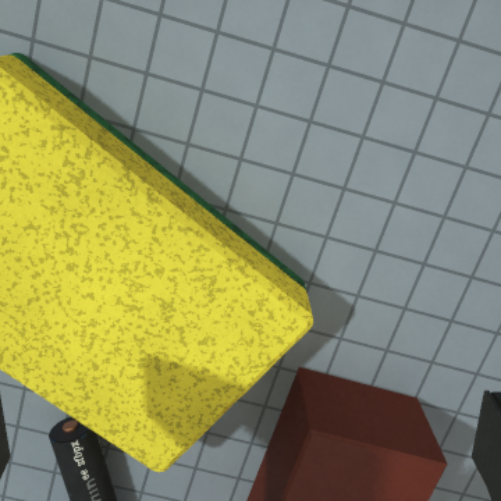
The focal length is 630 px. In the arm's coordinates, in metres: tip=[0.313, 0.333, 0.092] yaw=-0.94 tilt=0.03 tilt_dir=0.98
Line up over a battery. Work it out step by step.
Battery: pixel (81, 461)
Where the gripper would land: (240, 332)
Gap right in the image ≈ -0.048 m
Gap up in the image ≈ -0.053 m
Image right, in the arm's axes = (cos(yaw), sin(yaw)) = (cos(-0.94), sin(-0.94)) = (0.590, -0.808)
Image up, in the arm's axes = (-sin(yaw), cos(yaw)) = (0.808, 0.590)
Move = gap right · image right + gap up · image up = -0.048 · (0.590, -0.808) + (-0.053) · (0.808, 0.590) = (-0.071, 0.008) m
New position = tip + move = (0.313, 0.333) + (-0.071, 0.008) = (0.242, 0.341) m
Distance to move = √((-0.071)² + 0.008²) = 0.071 m
Lined up already (within 0.02 m)? 0.071 ≥ 0.02, so no
